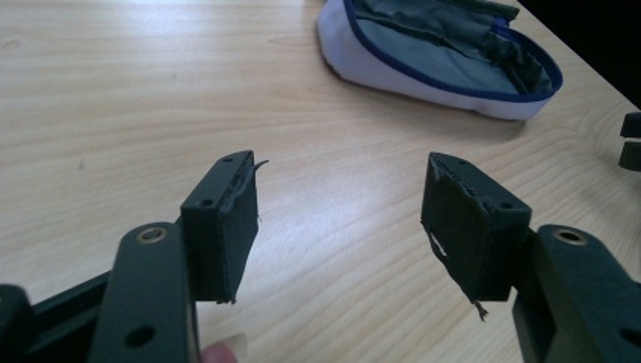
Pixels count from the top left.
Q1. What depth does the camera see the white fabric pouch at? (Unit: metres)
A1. 0.333

